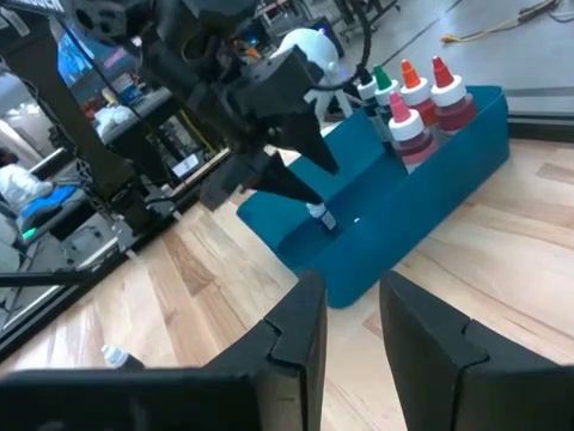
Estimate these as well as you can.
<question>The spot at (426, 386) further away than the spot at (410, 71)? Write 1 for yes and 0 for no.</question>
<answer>0</answer>
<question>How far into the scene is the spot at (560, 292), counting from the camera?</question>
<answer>23.9 cm</answer>
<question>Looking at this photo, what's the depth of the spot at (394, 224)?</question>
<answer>32.4 cm</answer>
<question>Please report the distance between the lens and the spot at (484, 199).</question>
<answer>34.0 cm</answer>
